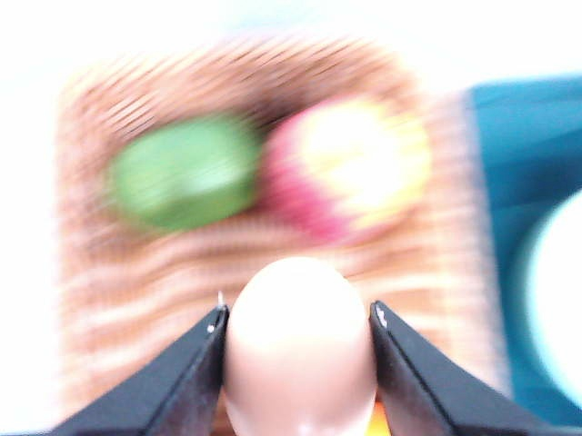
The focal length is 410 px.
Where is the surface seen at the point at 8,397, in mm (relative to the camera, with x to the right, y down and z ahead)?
(-168, 103, 234)

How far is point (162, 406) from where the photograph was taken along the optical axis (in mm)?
76

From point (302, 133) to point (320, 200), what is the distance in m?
0.031

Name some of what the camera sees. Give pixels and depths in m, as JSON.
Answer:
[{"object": "green fruit", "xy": [185, 173], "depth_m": 0.197}, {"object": "red-and-yellow apple", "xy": [350, 168], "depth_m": 0.185}, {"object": "egg", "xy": [299, 350], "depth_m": 0.100}]

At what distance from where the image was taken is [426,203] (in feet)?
0.699

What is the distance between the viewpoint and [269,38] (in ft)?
0.677

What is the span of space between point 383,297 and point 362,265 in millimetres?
22

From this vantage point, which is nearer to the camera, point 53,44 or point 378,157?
point 378,157

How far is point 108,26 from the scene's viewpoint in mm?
270

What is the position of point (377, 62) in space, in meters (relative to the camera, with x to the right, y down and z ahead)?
(0.039, -0.082, 0.217)

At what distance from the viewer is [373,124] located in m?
0.193

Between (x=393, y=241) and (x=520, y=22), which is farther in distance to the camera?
(x=520, y=22)

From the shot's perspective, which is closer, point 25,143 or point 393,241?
point 393,241

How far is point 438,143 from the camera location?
20.7cm

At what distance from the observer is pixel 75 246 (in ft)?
0.629

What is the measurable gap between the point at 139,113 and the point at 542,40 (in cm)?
26.9

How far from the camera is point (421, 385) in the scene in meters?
0.082
